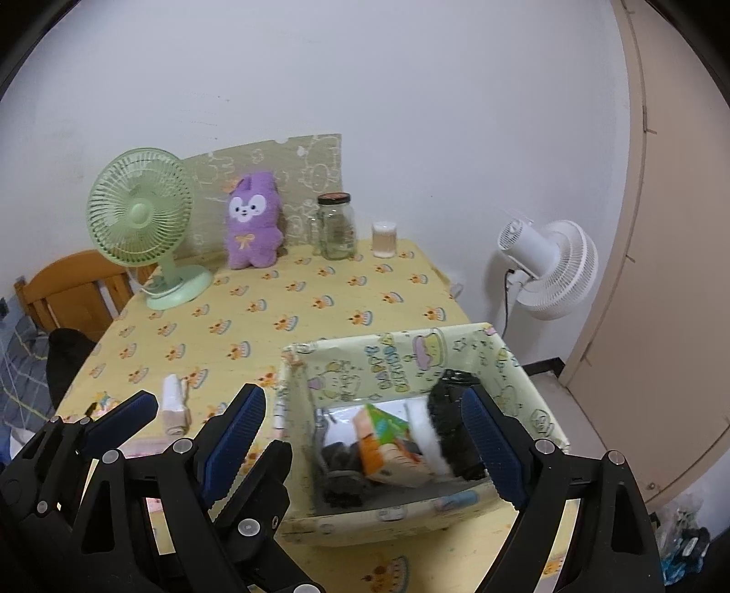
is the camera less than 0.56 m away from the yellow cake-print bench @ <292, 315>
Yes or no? yes
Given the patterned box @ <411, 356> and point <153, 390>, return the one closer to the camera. the patterned box @ <411, 356>
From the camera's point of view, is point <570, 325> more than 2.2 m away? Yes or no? no
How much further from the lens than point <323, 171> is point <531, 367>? 0.550 m
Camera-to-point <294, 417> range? 0.196 m
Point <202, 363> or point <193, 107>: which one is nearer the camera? point <202, 363>
